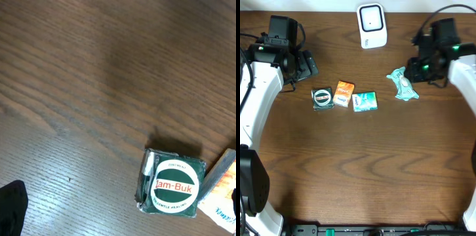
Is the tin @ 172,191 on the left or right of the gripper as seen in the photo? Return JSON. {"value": "right"}
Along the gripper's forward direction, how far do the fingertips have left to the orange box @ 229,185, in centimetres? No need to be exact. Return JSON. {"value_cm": 10}
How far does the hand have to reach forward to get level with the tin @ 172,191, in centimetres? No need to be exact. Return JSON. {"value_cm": 9}
